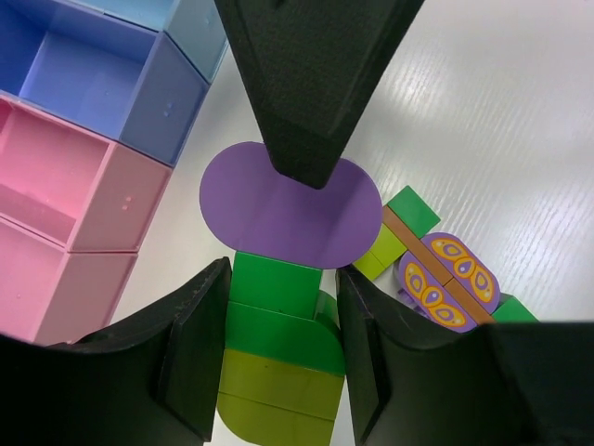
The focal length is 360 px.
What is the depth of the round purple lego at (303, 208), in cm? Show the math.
Actual size ≈ 6.2 cm
Endpoints: (200, 189), (381, 223)
Size in pixels = √((381 − 200)² + (223 − 189)²) = 184 px
Depth = focal length × actual size ÷ size in pixels = 360 × 6.2 ÷ 184 = 12.1 cm
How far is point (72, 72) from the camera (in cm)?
31.5
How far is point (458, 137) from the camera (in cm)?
26.7
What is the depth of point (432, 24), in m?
0.277
